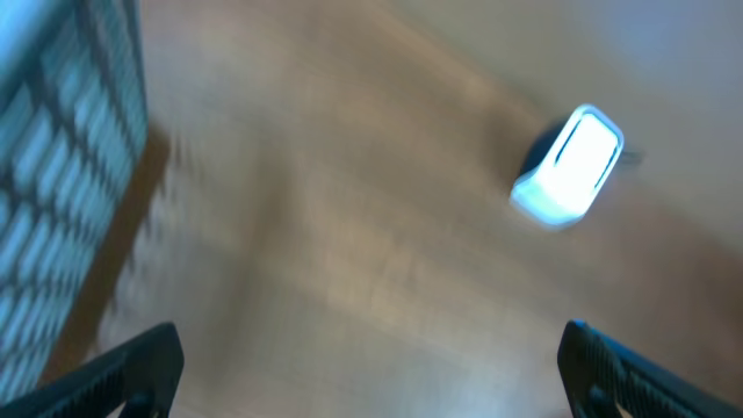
in-plane offset from the gripper's centerline to the grey lattice basket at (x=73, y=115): left: 5.5 inches and up: 1.4 inches
forward gap from the fingertips along the tool axis to the grey lattice basket: 4.1 inches
